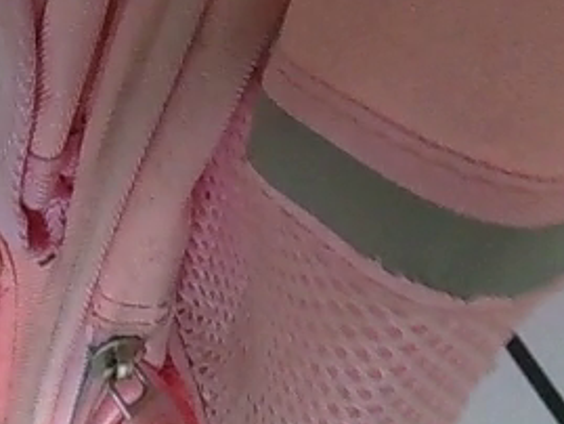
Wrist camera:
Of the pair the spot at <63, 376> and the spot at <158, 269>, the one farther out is the spot at <63, 376>.
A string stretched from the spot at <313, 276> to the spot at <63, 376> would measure 8.0 cm.
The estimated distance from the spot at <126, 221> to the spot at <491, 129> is 7.1 cm.
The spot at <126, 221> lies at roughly 13.3 cm from the camera.
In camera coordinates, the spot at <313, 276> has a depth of 10.1 cm.
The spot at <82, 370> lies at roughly 15.8 cm from the camera.
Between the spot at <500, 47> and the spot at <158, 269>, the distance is 7.9 cm.
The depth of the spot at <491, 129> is 7.9 cm.
